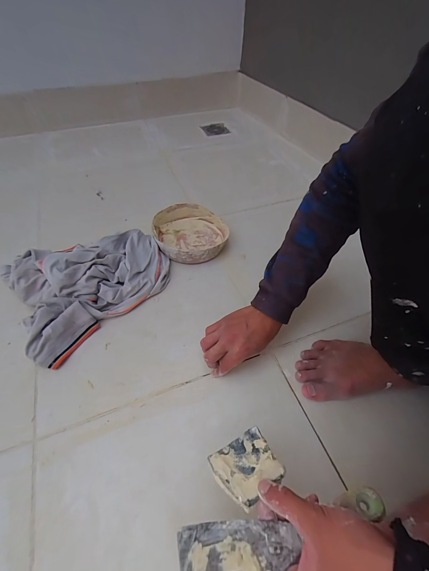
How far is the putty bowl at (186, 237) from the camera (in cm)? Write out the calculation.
Edge pixels: (152, 233), (229, 233)
Real size ≈ 19.2 cm
Size in pixels = 229 − 152 = 77 px
Focal length ≈ 260 px
Depth = focal length × real size / size in pixels = 260 × 19.2 / 77 = 64.8 cm
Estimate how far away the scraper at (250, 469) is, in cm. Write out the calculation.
Edge pixels: (210, 455), (248, 512)
Real size ≈ 7.7 cm
Size in pixels = √((248 − 210)² + (512 − 455)²) = 69 px
Depth = focal length × real size / size in pixels = 260 × 7.7 / 69 = 29.0 cm
